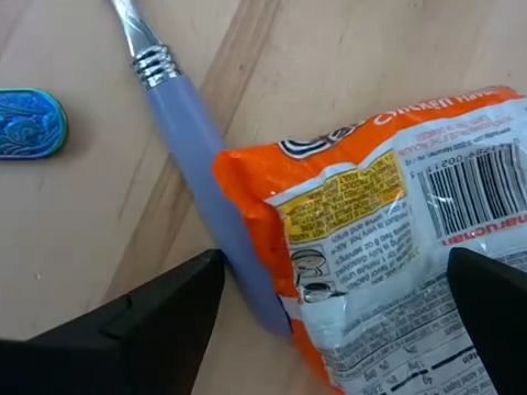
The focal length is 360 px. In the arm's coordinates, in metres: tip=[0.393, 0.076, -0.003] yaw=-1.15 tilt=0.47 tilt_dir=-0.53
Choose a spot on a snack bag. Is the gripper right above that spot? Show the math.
Snack bag: pixel (457, 171)
Going straight down, the gripper lands at: (335, 263)
Gap right in the image ≈ 0.031 m
Gap up in the image ≈ 0.029 m
Image right, in the arm's axes = (cos(yaw), sin(yaw)) = (cos(-1.15), sin(-1.15)) = (0.408, -0.913)
Image up, in the arm's axes = (-sin(yaw), cos(yaw)) = (0.913, 0.408)
Move = gap right × image right + gap up × image up = 0.031 × (0.408, -0.913) + 0.029 × (0.913, 0.408) = (0.039, -0.016) m
Target = tip + move = (0.393, 0.076) + (0.039, -0.016) = (0.432, 0.060) m
Distance to move = √(0.039² + (-0.016)²) = 0.042 m
Lined up (within 0.02 m)? 0.042 ≥ 0.02, so no
